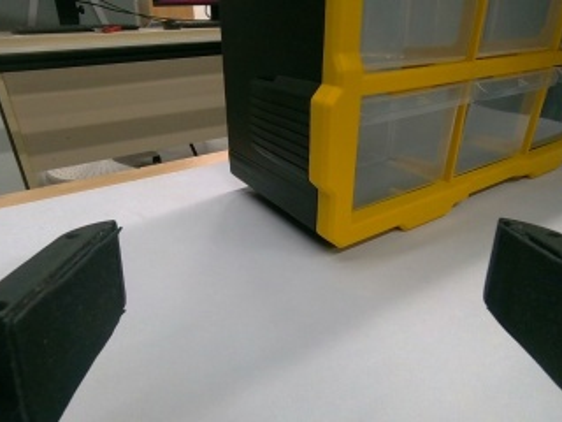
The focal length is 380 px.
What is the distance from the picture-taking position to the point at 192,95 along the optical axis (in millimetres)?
1363

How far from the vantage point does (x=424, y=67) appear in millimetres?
254

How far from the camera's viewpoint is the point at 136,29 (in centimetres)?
135.9

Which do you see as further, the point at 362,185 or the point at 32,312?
the point at 362,185

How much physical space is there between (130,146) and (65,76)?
29.4cm

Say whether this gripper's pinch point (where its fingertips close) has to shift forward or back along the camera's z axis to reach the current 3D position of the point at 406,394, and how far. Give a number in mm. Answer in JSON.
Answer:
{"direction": "forward", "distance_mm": 58}

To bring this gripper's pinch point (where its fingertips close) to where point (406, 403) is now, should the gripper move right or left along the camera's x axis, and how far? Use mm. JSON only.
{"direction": "right", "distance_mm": 50}

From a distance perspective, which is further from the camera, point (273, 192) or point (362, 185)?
point (273, 192)

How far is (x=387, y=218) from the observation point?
0.280m

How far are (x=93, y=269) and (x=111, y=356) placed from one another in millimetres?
134

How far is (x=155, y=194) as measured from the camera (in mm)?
363

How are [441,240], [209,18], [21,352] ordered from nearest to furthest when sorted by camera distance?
1. [21,352]
2. [441,240]
3. [209,18]

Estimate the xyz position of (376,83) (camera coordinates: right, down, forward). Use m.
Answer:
(0.057, -0.077, 0.231)

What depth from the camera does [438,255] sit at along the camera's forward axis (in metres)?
0.269

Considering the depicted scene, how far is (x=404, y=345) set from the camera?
19.6cm

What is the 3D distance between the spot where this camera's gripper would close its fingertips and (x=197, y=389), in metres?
0.103

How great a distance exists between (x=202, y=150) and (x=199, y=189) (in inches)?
46.14

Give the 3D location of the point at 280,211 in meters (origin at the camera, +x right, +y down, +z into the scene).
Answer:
(-0.001, 0.001, 0.330)

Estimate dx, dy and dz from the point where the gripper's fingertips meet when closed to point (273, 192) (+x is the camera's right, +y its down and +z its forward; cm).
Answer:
(-1.1, -2.1, 19.1)

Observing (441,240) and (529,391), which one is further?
(441,240)

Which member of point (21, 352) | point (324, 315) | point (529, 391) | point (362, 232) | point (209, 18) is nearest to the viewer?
point (21, 352)

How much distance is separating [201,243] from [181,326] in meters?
0.087

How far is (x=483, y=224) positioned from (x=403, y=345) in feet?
0.532

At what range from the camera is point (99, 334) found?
0.078 metres

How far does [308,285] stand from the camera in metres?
0.239

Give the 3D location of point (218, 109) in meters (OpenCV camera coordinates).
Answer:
(-0.240, -0.386, 1.442)
